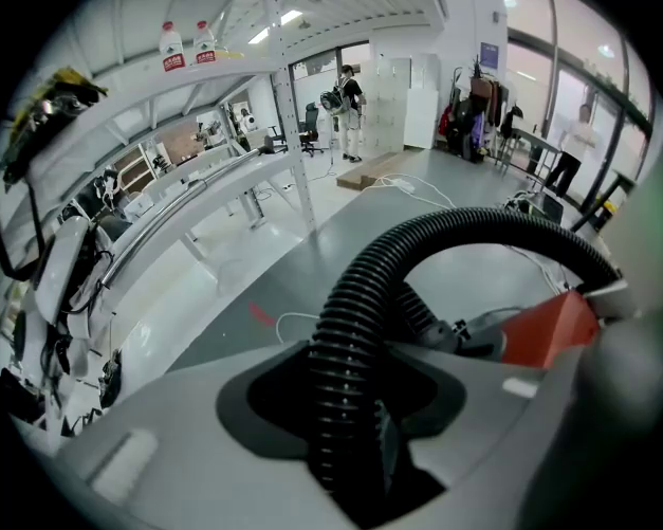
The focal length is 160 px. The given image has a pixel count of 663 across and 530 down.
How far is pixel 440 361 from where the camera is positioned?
0.063m

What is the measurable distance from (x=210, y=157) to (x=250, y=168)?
2.049 feet

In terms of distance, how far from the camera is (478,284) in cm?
50.3

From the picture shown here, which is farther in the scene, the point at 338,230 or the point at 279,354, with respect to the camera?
the point at 338,230

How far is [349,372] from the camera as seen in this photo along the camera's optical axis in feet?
0.256

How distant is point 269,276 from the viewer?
2.136 ft

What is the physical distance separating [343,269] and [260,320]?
36.6cm

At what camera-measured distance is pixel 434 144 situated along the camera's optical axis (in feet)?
7.003

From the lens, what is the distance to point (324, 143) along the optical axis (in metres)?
3.357

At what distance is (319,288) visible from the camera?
59.7cm

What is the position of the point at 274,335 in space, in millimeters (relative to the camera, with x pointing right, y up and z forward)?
(-190, -235, 491)

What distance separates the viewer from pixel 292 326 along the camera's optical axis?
510 millimetres

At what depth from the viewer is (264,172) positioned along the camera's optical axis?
50.7 centimetres

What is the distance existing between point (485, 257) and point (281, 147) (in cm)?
488.0

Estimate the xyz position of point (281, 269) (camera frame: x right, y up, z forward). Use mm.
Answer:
(-214, -19, 672)

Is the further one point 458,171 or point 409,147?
point 409,147

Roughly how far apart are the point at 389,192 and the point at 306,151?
10.675 ft

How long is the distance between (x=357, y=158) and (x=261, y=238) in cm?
256.3

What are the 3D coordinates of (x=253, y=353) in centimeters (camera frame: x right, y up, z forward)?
(-4.4, -5.0, 7.8)

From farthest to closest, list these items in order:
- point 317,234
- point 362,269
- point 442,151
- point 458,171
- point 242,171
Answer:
point 442,151 → point 458,171 → point 317,234 → point 242,171 → point 362,269

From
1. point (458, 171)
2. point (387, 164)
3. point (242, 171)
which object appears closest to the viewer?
point (242, 171)

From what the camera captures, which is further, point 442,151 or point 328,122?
point 328,122

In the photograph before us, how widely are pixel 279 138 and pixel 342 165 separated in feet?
7.535
